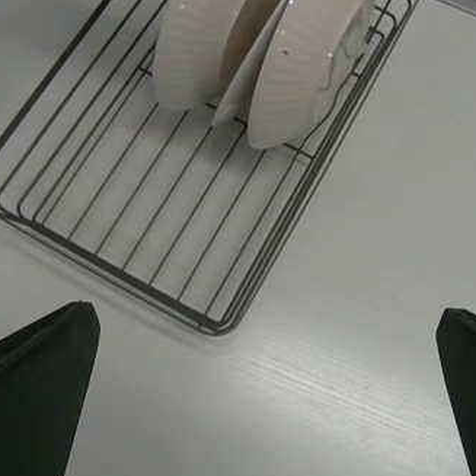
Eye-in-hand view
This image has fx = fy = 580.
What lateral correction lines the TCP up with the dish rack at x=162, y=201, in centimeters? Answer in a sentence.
The horizontal offset in the image from the tool tip to the dish rack at x=162, y=201 is 10.6 cm left.
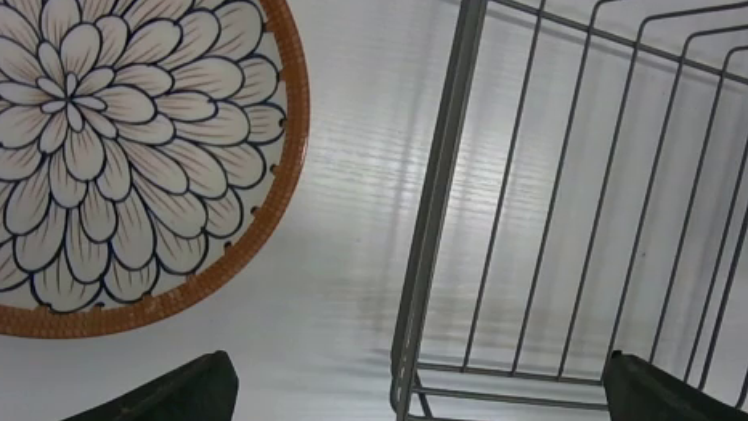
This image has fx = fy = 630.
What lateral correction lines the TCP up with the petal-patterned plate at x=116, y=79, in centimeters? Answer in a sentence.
The horizontal offset in the image from the tool tip to the petal-patterned plate at x=116, y=79 is 14.0 cm left.
